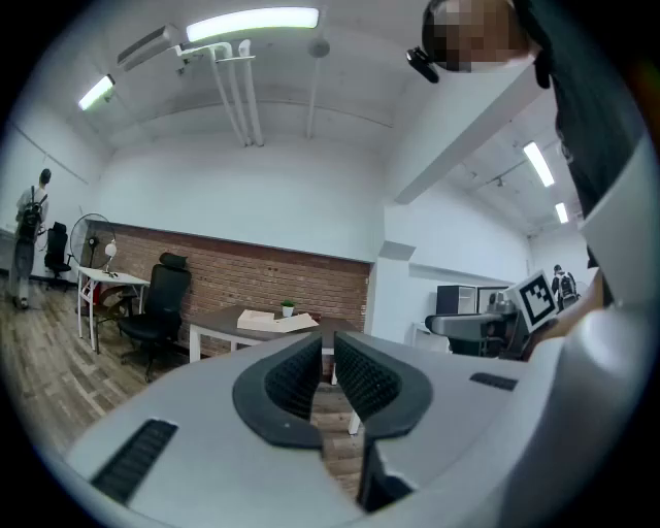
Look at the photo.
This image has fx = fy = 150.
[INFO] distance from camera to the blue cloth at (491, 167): No blue cloth in view
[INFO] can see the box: True
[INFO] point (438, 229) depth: 1.99 m
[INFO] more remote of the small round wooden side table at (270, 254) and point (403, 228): No small round wooden side table visible
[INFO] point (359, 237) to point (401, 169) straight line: 0.94 m
